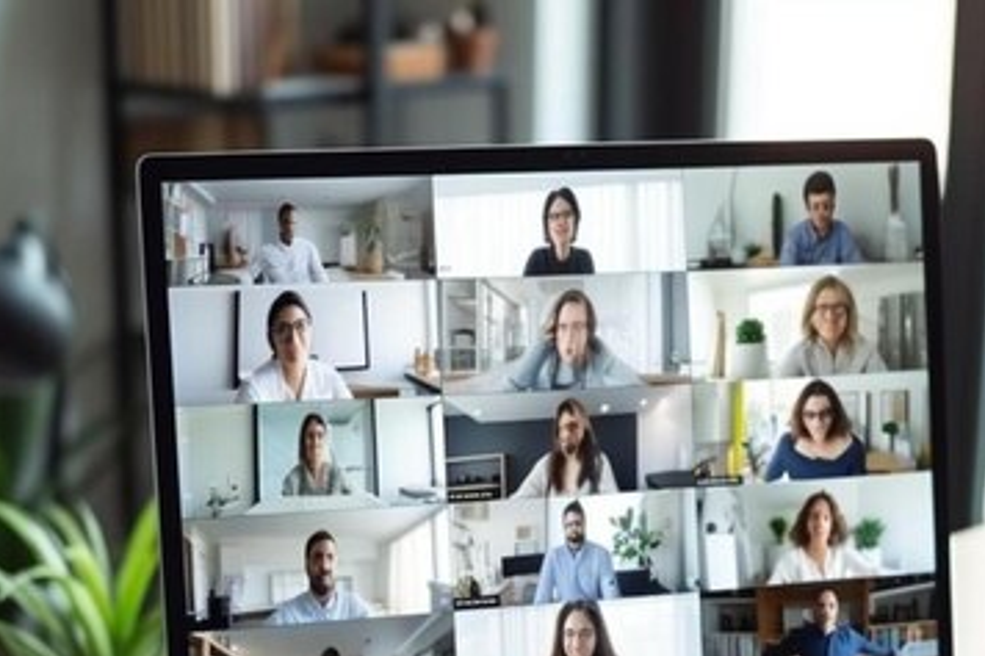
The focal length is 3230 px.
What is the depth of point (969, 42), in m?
2.986
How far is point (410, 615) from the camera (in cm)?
189.7
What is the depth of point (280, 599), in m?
1.873
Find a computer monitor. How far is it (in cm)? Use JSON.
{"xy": [493, 488], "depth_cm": 189.9}
